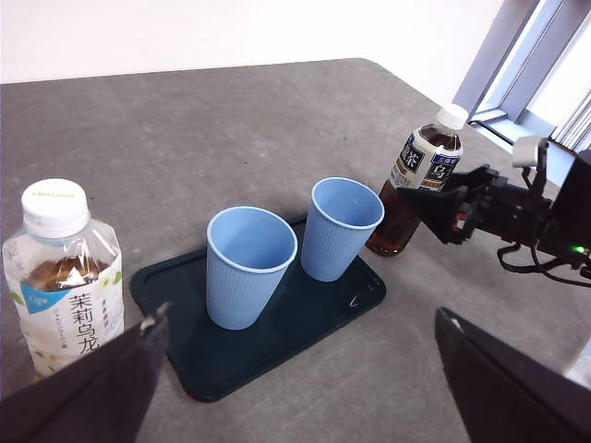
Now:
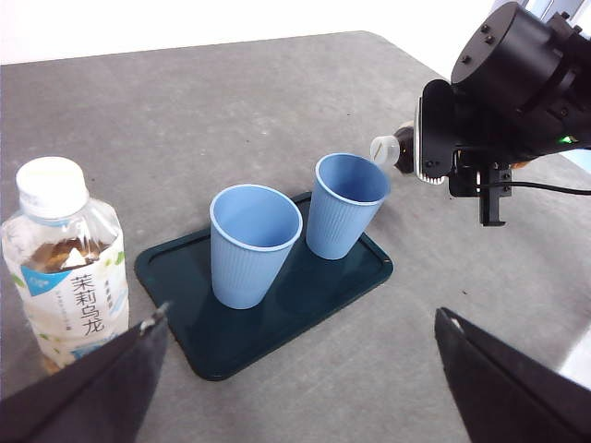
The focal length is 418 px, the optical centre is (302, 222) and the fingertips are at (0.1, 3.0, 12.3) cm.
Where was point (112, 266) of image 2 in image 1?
[109, 285]
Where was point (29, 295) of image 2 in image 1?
[26, 313]
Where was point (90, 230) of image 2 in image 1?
[90, 250]
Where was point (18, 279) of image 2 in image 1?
[18, 296]
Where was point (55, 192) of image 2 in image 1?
[59, 213]
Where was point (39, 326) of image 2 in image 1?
[34, 343]
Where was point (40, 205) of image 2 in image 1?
[43, 225]
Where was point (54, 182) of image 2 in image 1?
[58, 203]
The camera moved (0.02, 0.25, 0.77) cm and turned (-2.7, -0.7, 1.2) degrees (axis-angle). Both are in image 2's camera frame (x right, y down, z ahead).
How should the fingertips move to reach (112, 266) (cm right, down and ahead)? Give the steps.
Match in image 1: (109, 285)
Lens distortion: small
Without the rotation = (109, 285) rotated by (2.7, 0.7, -1.2) degrees = (117, 269)
Parallax in x = 117 - 112 = 5 px, too small to triangulate
Depth ~ 25.1 cm
Right of the camera = (x - centre x) * depth / focal length = (112 - 302) * 25.1 / 418 = -11.4 cm
Down from the camera = (y - centre y) * depth / focal length = (266 - 222) * 25.1 / 418 = 2.6 cm
Offset = (right, down, depth) - fingertips = (-11.4, 2.6, 25.1) - (0.1, 3.0, 12.3) = (-11.5, -0.4, 12.8) cm
If I closed now, would that point be between the fingertips? no
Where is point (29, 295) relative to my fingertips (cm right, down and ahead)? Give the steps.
Match in image 1: (26, 313)
Lens distortion: small
Without the rotation = (26, 313) rotated by (2.7, 0.7, -1.2) degrees = (38, 298)
Parallax in x = 38 - 29 = 9 px, too small to triangulate
Depth ~ 24.0 cm
Right of the camera = (x - centre x) * depth / focal length = (29 - 302) * 24.0 / 418 = -15.7 cm
Down from the camera = (y - centre y) * depth / focal length = (295 - 222) * 24.0 / 418 = 4.2 cm
Offset = (right, down, depth) - fingertips = (-15.7, 4.2, 24.0) - (0.1, 3.0, 12.3) = (-15.8, 1.2, 11.7) cm
If I closed now, would that point be between the fingertips? no
